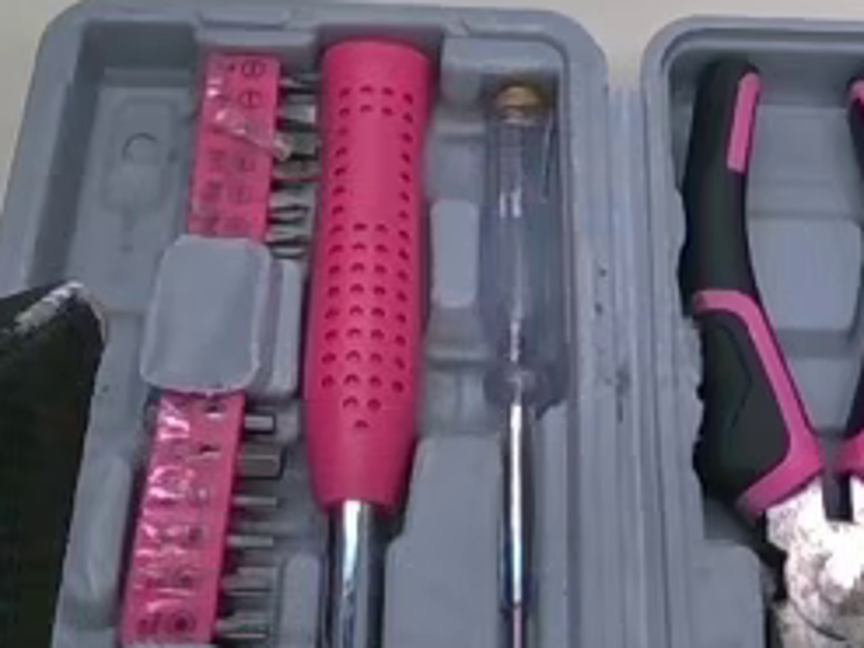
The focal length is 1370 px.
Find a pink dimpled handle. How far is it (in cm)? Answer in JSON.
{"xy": [365, 316], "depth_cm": 25.5}
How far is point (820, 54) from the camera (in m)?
0.289
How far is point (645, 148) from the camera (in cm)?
27.5
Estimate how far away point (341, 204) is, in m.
0.268
